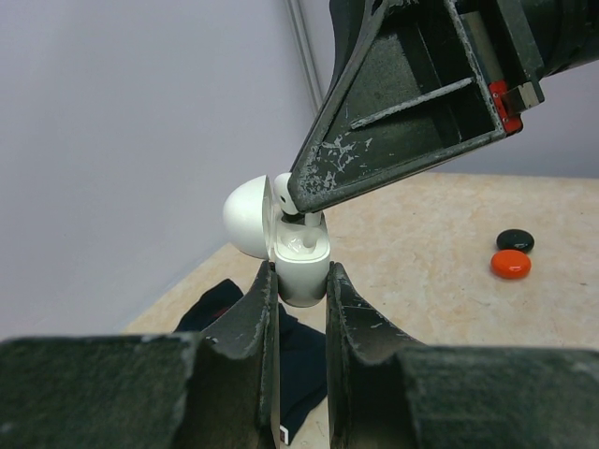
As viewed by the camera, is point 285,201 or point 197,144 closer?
point 285,201

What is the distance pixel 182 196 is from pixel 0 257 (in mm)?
297

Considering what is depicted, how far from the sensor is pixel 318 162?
12.7 cm

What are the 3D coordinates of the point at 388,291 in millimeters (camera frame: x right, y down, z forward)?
(124, 98, 538)

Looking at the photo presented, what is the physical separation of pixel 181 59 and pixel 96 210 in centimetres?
31.1

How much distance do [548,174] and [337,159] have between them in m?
0.758

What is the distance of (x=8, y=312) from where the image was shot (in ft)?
1.721

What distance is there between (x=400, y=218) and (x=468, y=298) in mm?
239

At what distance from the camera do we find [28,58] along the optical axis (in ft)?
1.639

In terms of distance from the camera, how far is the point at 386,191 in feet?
2.611

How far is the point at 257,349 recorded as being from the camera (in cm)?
6.8

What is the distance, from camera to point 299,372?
41.7 centimetres

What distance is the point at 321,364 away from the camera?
42.6cm

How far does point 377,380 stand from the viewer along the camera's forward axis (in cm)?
4.7

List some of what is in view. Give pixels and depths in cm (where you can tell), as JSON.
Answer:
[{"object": "dark navy cloth", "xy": [217, 310]}, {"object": "white charging case", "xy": [301, 263], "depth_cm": 12.3}, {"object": "white earbud", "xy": [283, 194], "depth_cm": 13.0}, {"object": "black disc", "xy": [515, 239], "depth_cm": 52.9}, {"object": "red disc", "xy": [512, 265], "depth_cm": 49.0}]

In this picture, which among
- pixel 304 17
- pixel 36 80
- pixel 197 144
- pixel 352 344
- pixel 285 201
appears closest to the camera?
pixel 352 344

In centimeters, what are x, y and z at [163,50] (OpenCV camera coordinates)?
(-24.9, -31.0, 64.1)

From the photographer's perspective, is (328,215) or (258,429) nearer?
(258,429)
